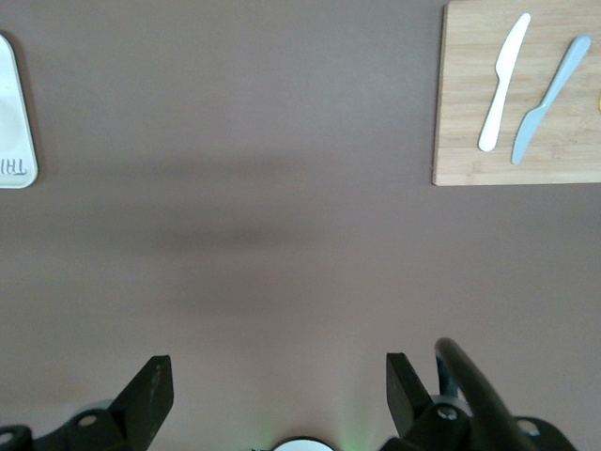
[request] Tell me: the point at (107, 318) or the point at (411, 72), which is nearer the camera? Tell me briefly.
[reply] Closer: the point at (411, 72)
[request] From where this photo was taken, how far away is the tray at (15, 122)? Tell me briefly.
[reply] Approximately 528 millimetres.
[request] What's the range from the camera to the point at (469, 101)? Answer in a sentence.
[reply] Its depth is about 487 millimetres.
